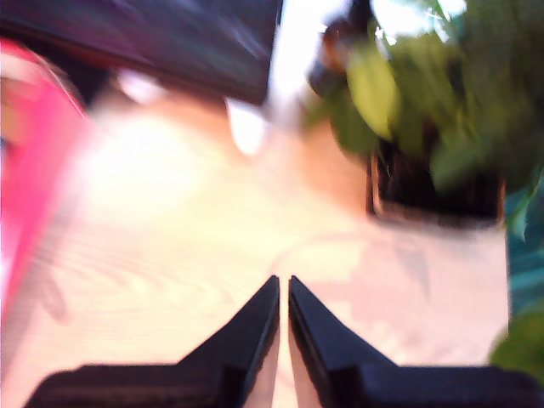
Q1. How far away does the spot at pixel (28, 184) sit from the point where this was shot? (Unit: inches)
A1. 12.6 in

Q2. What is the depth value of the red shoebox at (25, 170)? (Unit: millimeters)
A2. 313 mm

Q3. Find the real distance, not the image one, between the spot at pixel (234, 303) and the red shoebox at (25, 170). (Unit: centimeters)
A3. 20.4 cm

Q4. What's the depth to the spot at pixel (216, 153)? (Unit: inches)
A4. 15.7 in

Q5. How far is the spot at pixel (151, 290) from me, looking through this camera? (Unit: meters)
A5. 0.348 m

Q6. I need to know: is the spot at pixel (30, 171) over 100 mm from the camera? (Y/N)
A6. Y

